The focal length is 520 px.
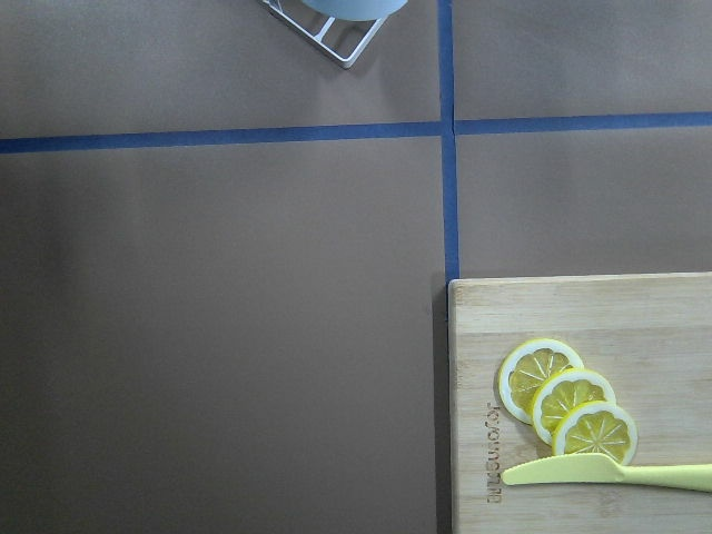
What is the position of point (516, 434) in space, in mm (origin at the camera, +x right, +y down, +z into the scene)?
(110, 113, 354)

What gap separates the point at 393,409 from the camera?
368 millimetres

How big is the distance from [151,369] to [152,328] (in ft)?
0.096

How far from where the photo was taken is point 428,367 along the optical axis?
36.7 centimetres

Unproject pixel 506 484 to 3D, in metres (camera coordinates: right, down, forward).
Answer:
(0.103, 0.148, 0.356)

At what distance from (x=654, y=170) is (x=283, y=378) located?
29.9 centimetres

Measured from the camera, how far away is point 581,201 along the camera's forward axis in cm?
36.2

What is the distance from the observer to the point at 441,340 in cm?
36.6

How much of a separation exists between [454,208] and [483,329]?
0.086 meters

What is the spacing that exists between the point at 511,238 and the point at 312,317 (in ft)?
0.494

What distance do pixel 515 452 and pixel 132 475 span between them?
271mm

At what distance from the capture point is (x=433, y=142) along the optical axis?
36.1 cm

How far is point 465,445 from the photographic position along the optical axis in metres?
0.356

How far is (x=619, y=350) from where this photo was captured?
0.352 metres

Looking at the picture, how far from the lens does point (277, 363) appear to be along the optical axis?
367 millimetres

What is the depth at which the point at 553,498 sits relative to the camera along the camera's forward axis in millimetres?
356

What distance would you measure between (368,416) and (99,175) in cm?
25.5

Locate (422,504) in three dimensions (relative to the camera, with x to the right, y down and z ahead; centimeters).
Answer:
(4.7, 16.8, 37.0)
